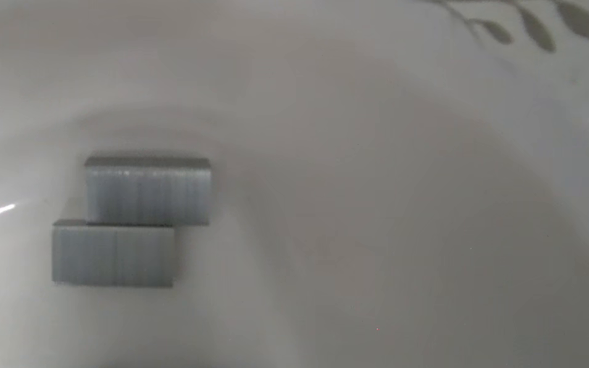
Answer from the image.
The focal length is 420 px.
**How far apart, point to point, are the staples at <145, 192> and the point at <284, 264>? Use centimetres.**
3.5

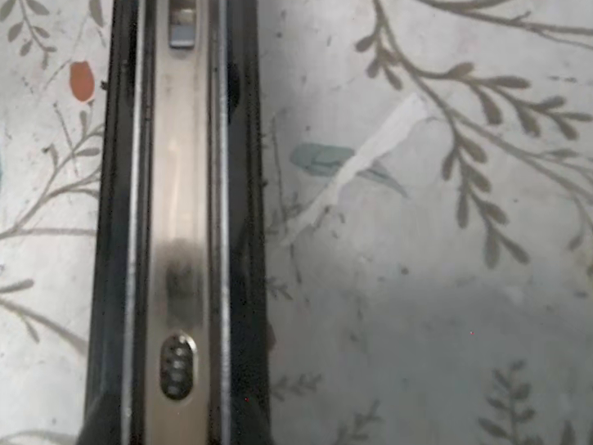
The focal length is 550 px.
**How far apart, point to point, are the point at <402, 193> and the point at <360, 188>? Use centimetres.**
0.9

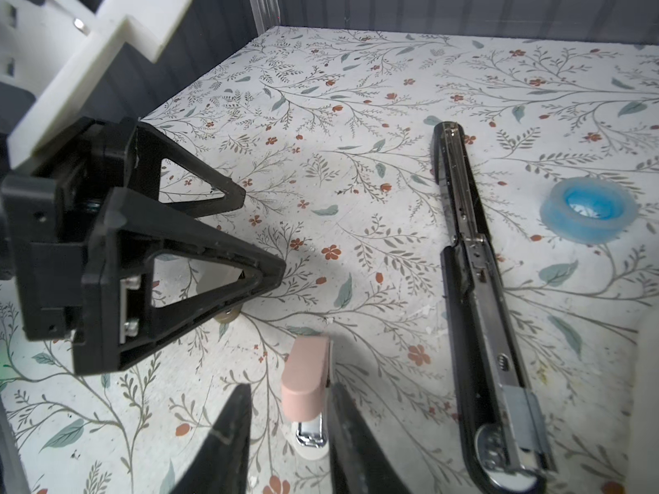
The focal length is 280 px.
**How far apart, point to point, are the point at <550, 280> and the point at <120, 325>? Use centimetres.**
27.6

